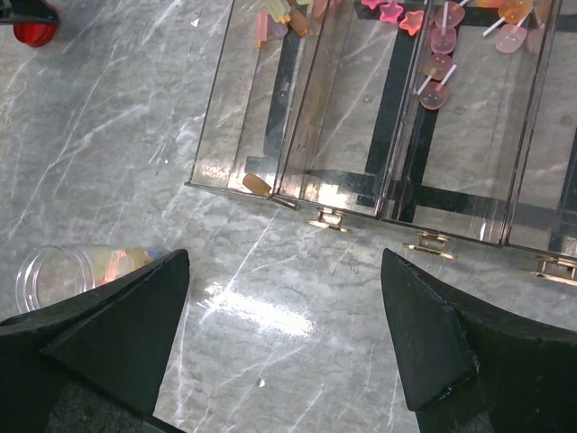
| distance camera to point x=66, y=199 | 42.1 centimeters |
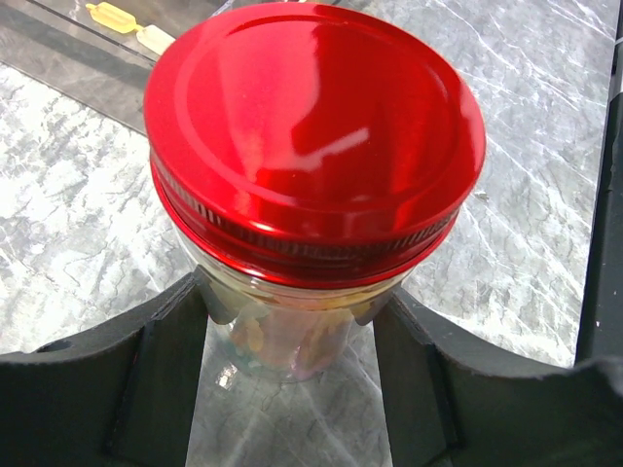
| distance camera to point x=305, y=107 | 6.6 centimeters |
